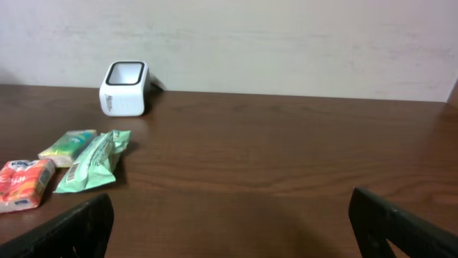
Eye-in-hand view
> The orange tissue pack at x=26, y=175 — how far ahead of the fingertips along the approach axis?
Still 17.0 centimeters.
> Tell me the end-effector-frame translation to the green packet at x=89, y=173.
You'd move 17.8 centimeters left, 10.6 centimeters down and 17.4 centimeters forward.
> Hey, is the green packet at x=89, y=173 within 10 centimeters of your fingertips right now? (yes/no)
No.
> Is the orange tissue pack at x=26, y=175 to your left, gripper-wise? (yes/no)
Yes.
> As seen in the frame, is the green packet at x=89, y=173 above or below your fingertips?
In the frame, the green packet at x=89, y=173 is above the fingertips.
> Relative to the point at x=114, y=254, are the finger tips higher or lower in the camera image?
The finger tips are higher in the camera image.
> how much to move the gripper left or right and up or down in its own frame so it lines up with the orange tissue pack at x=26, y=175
Move 25.9 centimeters left and 10.7 centimeters down.
